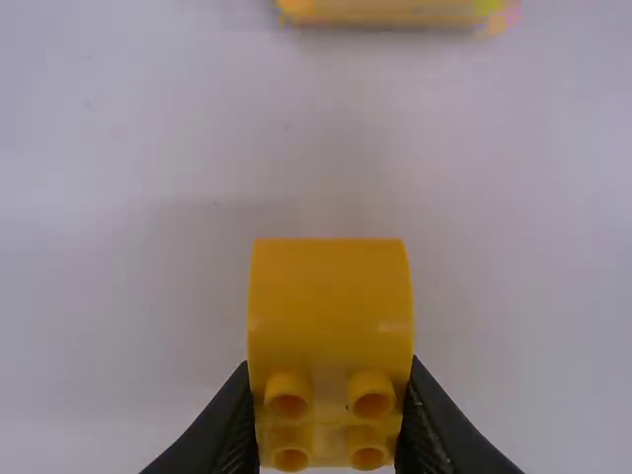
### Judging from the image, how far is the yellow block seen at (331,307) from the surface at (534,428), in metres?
0.104 m.

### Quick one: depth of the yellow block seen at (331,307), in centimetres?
7.6 cm.

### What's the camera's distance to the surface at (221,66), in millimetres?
101 mm.

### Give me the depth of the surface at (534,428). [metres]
0.132 m.

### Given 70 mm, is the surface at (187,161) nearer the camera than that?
No.

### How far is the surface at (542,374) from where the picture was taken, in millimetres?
126 mm.

